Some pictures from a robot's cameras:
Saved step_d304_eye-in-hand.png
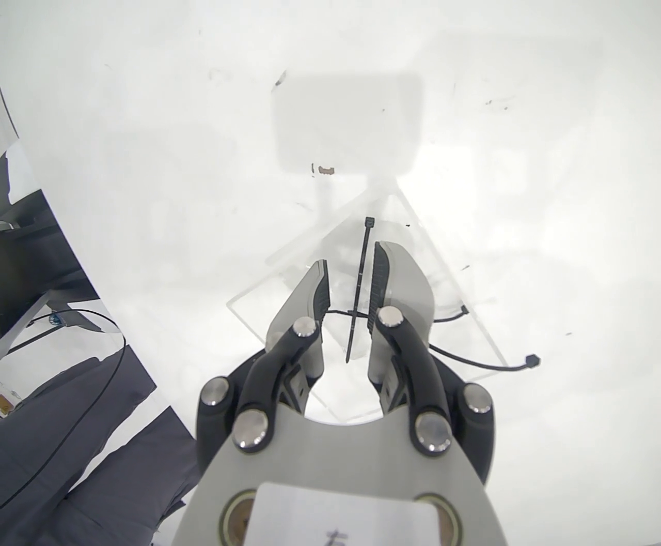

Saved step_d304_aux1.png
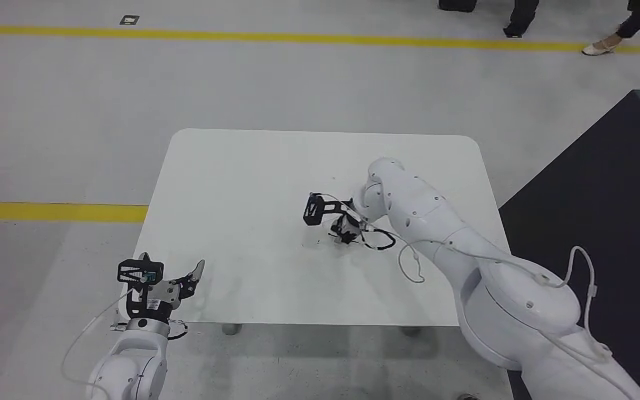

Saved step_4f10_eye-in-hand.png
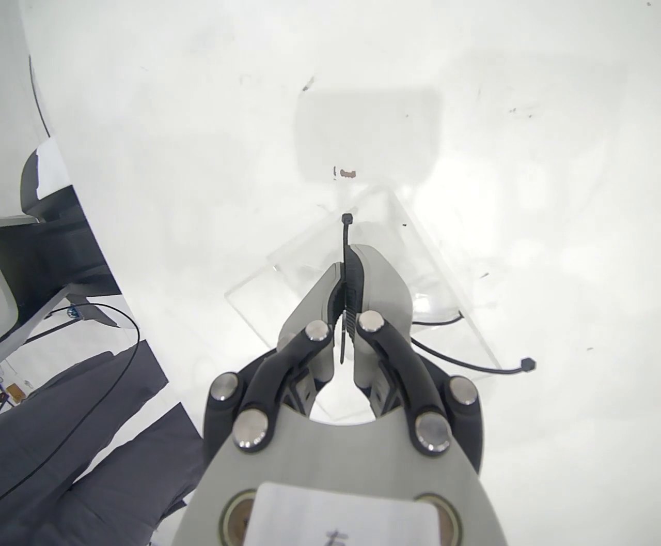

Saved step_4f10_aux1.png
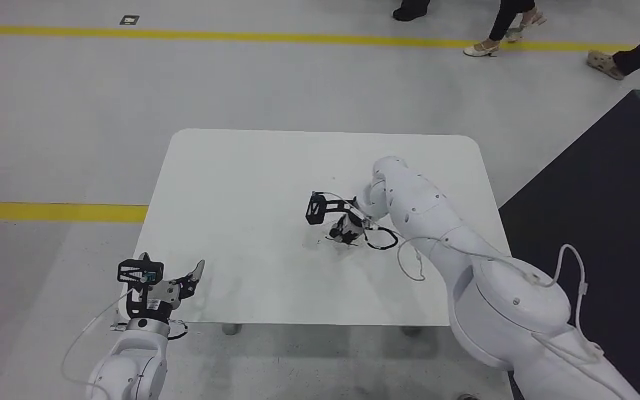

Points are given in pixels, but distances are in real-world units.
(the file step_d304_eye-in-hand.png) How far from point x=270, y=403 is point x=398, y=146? 11.0 centimeters.
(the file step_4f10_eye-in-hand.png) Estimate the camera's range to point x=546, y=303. 12.3 centimeters.
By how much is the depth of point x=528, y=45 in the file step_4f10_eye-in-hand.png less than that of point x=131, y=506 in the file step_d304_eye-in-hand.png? 33.2 centimeters.
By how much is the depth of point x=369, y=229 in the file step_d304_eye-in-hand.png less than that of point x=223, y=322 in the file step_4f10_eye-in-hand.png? 5.7 centimeters.
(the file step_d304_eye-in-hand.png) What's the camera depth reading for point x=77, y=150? 13.9 centimeters.
